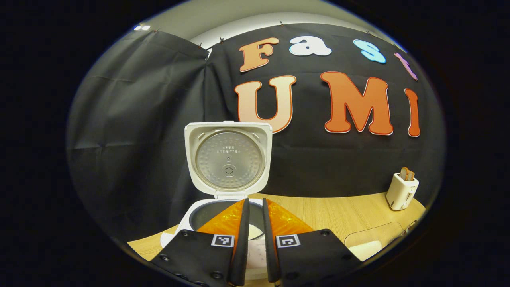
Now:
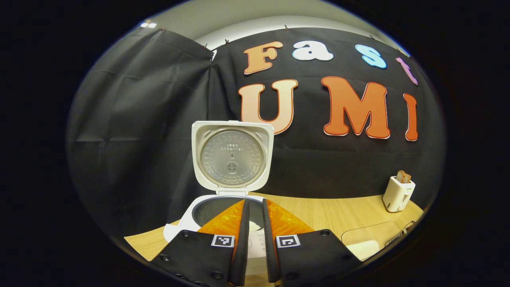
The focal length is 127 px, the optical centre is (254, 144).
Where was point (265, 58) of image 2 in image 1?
[261, 54]
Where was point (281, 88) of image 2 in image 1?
[278, 85]
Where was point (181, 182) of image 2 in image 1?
[180, 185]
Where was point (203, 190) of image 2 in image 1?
[201, 194]
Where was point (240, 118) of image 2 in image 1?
[238, 118]
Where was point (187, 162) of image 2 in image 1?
[185, 164]
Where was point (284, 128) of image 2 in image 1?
[283, 126]
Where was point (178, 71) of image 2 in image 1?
[172, 72]
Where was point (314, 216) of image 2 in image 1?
[316, 216]
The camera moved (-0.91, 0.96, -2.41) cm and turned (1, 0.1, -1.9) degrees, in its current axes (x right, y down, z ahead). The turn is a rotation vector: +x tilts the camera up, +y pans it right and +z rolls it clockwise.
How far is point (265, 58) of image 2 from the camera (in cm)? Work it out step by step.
In image 1: (261, 54)
Lens distortion: too large to triangulate
Depth ≈ 62.2 cm
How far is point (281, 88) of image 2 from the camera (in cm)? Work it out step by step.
In image 1: (278, 85)
Lens distortion: too large to triangulate
Depth ≈ 58.1 cm
